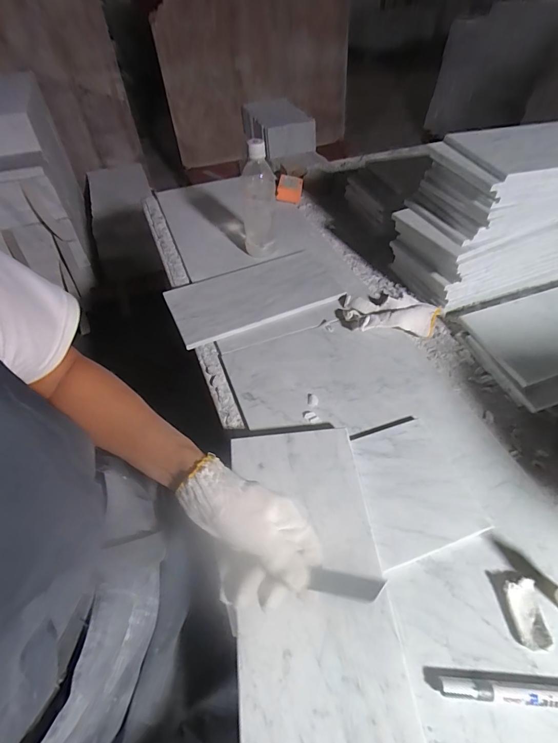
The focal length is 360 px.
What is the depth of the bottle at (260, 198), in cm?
70.9
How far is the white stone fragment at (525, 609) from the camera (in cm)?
36.3
